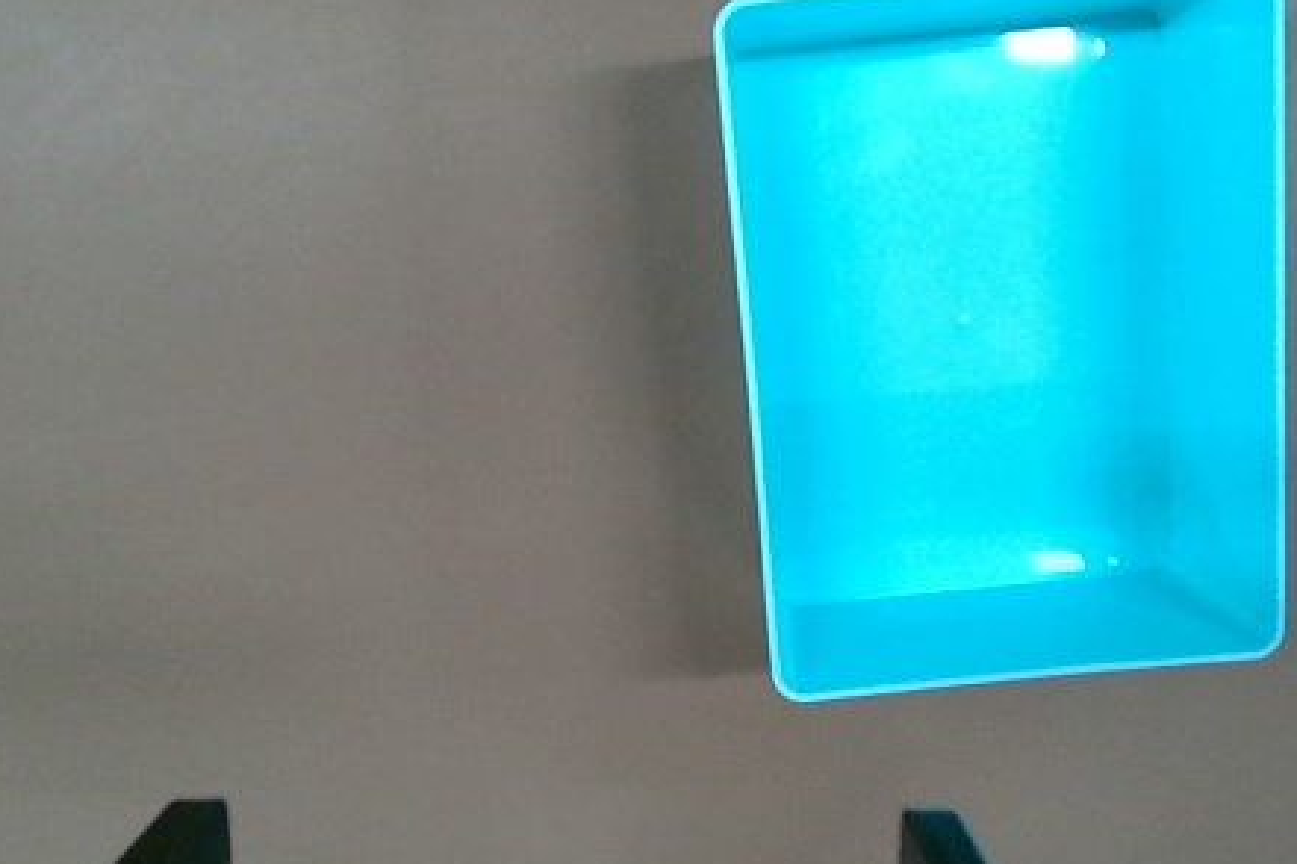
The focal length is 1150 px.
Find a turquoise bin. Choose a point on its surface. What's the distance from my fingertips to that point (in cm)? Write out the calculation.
Where the fingertips would meet: at (574, 833), depth ≈ 16.4 cm
Turquoise bin: at (1006, 178), depth ≈ 58.1 cm
Forward = object depth - fingertip depth = 58.1 - 16.4 = 41.7 cm
Right of the fingertips ≈ 19.3 cm
Down from the fingertips ≈ -18.2 cm
Total distance = √(forward² + right² + down²) = √(41.7² + 19.3² + (-18.2)²) = 49.4 cm
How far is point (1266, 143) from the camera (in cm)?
47.6
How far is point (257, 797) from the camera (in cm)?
65.8
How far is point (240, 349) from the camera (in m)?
0.612
